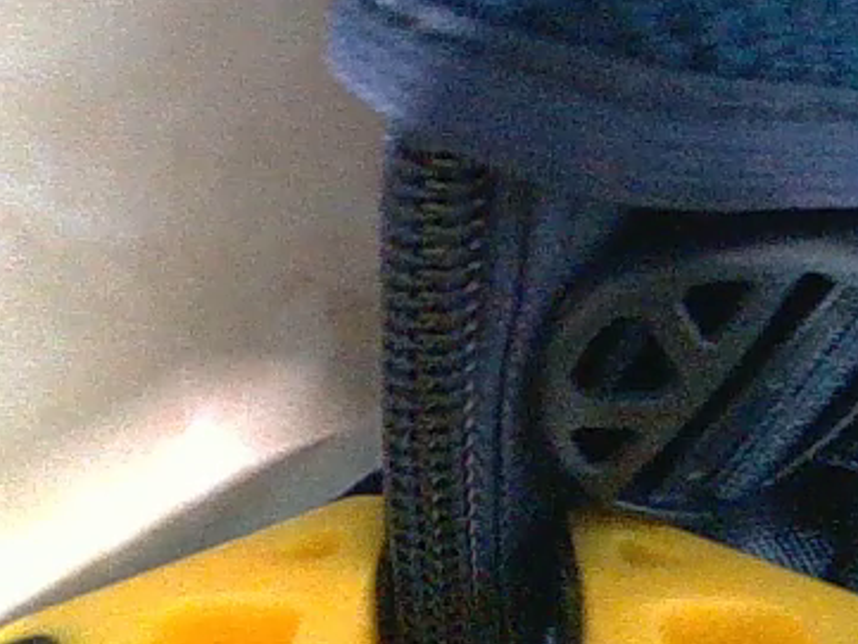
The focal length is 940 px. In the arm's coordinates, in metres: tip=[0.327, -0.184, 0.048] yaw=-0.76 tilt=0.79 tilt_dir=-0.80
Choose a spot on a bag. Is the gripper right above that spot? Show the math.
Bag: pixel (792, 17)
Where the gripper would land: (343, 438)
Gap right in the picture: about 0.016 m
Gap up in the picture: about 0.054 m
Picture right, in the arm's axes = (cos(yaw), sin(yaw)) = (cos(-0.76), sin(-0.76)) = (0.725, -0.689)
Picture up, in the arm's axes = (-sin(yaw), cos(yaw)) = (0.689, 0.725)
Move = gap right * picture right + gap up * picture up = 0.016 * (0.725, -0.689) + 0.054 * (0.689, 0.725) = (0.049, 0.028) m
New position = tip + move = (0.327, -0.184) + (0.049, 0.028) = (0.376, -0.156) m
Length of the move = sqrt(0.049^2 + 0.028^2) = 0.056 m
Lined up (within 0.02 m)? 0.056 >= 0.02, so no
